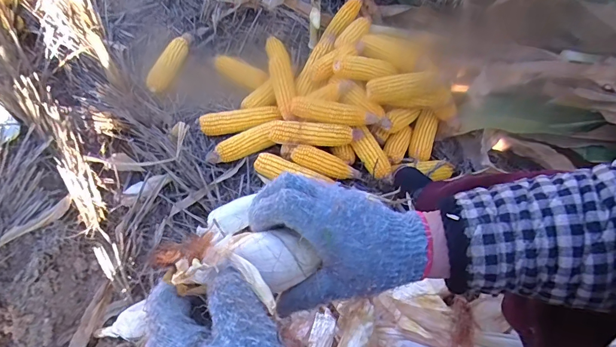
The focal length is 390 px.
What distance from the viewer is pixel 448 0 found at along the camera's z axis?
1.132 metres

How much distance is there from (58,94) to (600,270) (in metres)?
1.285

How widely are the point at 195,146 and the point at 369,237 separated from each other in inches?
30.36

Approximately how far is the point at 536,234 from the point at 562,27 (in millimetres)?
978

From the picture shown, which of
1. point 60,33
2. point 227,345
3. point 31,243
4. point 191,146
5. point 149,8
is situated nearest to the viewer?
point 227,345

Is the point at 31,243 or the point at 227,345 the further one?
the point at 31,243

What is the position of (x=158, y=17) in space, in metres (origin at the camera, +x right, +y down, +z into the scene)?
(-0.511, -0.531, 1.328)

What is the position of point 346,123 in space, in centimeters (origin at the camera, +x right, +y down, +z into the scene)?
(9.3, -12.0, 93.6)

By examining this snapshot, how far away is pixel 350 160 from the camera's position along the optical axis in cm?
95.6

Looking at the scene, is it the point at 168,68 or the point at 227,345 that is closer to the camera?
the point at 227,345

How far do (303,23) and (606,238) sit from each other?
115.5cm

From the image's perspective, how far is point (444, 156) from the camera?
1.008 metres

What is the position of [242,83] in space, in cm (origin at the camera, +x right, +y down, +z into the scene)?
(-19.2, -26.4, 114.3)

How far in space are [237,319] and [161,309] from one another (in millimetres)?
56

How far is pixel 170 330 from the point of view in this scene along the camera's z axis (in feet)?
0.807

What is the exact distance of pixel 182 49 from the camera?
3.713 feet

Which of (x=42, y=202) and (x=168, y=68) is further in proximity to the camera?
(x=168, y=68)

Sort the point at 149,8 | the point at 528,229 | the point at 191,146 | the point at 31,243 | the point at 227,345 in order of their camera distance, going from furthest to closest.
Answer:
1. the point at 149,8
2. the point at 191,146
3. the point at 31,243
4. the point at 528,229
5. the point at 227,345

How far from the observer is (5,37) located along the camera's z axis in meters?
1.105

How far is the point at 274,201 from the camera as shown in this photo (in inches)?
12.38

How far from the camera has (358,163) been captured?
96.9cm

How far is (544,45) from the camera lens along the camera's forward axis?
1082 millimetres

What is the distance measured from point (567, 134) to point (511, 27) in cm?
37.5
